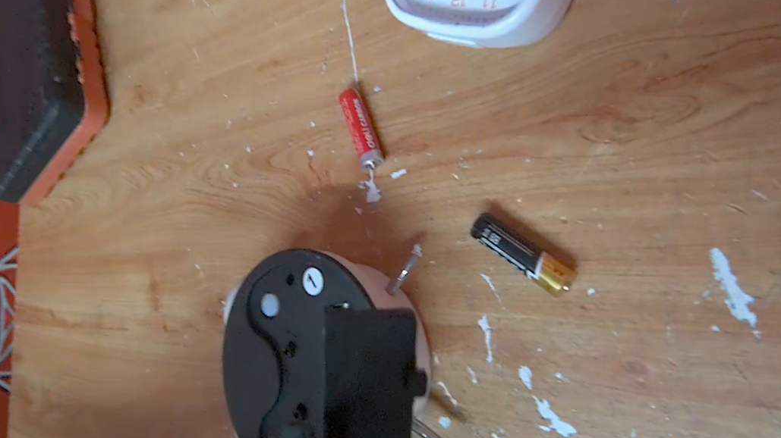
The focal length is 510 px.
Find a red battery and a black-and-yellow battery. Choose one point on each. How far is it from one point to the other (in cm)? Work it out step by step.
Red battery: pixel (357, 116), depth ≈ 31.1 cm
Black-and-yellow battery: pixel (534, 261), depth ≈ 23.5 cm
Gap across the image ≈ 10.5 cm
Depth gap = 31.1 − 23.5 = 7.6 cm
Distance = √(gap across the image² + depth gap²) = √(10.5² + 7.6²) = 13.0 cm
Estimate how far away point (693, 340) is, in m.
0.20
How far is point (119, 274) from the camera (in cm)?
49.7
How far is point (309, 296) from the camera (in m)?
0.27
